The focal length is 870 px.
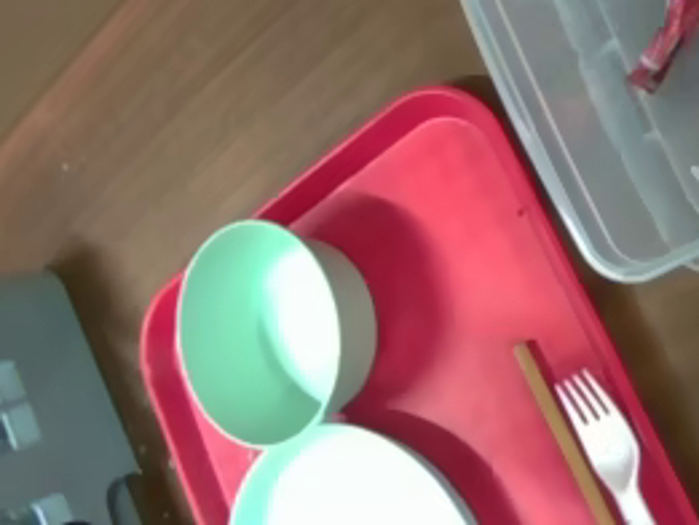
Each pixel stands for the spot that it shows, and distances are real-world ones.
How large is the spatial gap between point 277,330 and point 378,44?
0.174 metres

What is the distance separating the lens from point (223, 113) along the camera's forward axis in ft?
1.820

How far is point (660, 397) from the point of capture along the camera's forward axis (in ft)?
1.230

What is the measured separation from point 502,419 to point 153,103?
317mm

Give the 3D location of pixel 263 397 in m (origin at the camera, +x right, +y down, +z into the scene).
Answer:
(-0.045, 0.076, 0.511)

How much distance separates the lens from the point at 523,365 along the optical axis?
1.357 feet

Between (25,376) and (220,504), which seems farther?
(25,376)

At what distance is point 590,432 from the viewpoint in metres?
0.390

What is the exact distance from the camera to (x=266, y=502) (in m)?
0.521

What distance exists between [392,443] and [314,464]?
6.7cm

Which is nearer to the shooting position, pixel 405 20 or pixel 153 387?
pixel 405 20

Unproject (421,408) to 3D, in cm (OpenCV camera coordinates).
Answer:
(4.0, 7.7, 46.1)

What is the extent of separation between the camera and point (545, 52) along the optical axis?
324 millimetres

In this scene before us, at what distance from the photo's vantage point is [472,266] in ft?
1.432

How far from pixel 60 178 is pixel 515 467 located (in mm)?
405

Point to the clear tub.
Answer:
(590,172)

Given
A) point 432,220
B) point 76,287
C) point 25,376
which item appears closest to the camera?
point 432,220

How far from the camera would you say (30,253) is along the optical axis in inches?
27.28
